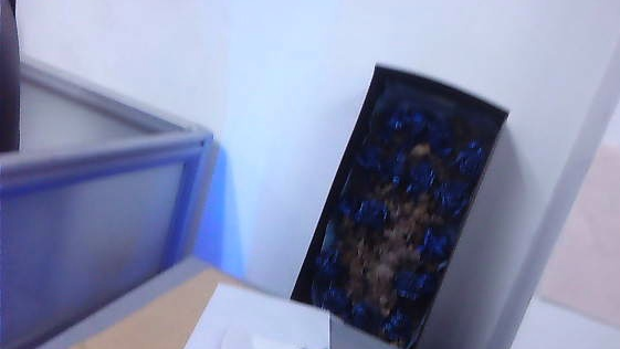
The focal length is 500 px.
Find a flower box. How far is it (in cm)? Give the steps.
Location: (403, 211)
Endpoints: (333, 182), (460, 231)
Apparent size = √((460 - 333)² + (231 - 182)²) = 136 px
Physical size ≈ 21.1 cm
Depth = focal length · physical size / apparent size = 500 · 21.1 / 136 = 77.6 cm
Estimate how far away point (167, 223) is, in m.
0.94
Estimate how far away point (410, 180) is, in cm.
80.2
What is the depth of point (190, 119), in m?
0.99
